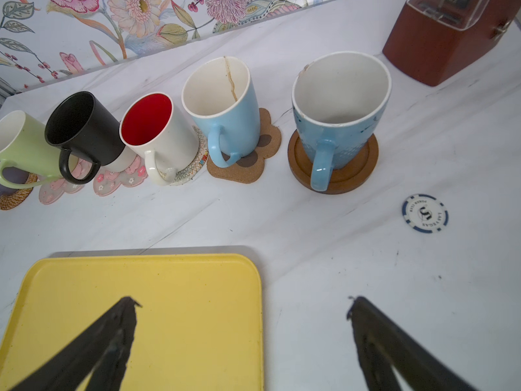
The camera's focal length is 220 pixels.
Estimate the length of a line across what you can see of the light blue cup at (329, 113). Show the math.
Real size ≈ 8.2 cm
Edge pixels: (293, 88), (367, 139)
Apparent size = √((367 − 293)² + (139 − 88)²) = 90 px
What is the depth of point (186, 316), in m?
0.265
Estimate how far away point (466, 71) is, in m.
0.282
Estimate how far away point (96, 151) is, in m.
0.332
